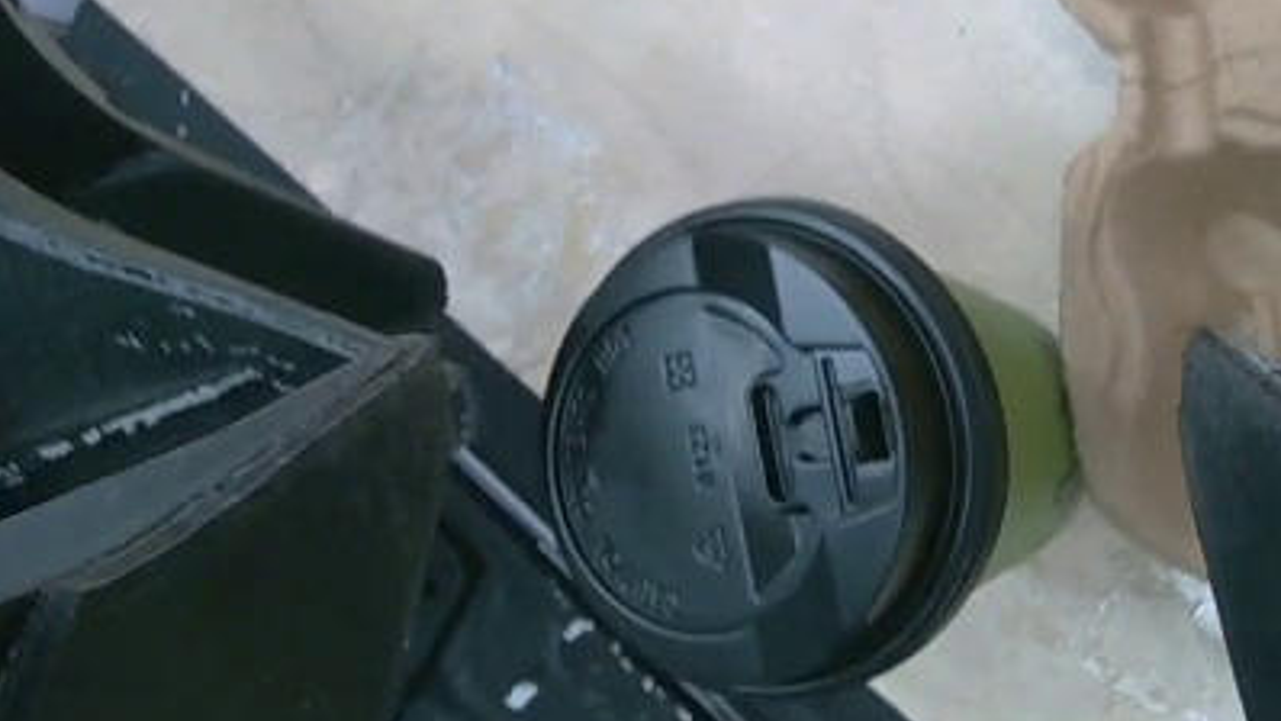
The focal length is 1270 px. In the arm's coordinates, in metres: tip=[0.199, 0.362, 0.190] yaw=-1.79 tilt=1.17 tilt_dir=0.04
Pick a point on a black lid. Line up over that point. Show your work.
Black lid: at (777, 452)
Where the gripper would land: (1200, 432)
Error right in the image ≈ -0.040 m
Error up in the image ≈ -0.008 m
Image right, in the arm's axes = (cos(yaw), sin(yaw)) = (cos(-1.79), sin(-1.79)) = (-0.217, -0.976)
Image up, in the arm's axes = (-sin(yaw), cos(yaw)) = (0.976, -0.217)
Move = error right * image right + error up * image up = -0.040 * (-0.217, -0.976) + (-0.008) * (0.976, -0.217) = (0.001, 0.041) m
New position = tip + move = (0.199, 0.362) + (0.001, 0.041) = (0.200, 0.403) m
Distance to move = sqrt(0.001^2 + 0.041^2) = 0.041 m
Lined up to begin with (within 0.02 m)? 0.041 >= 0.02, so no
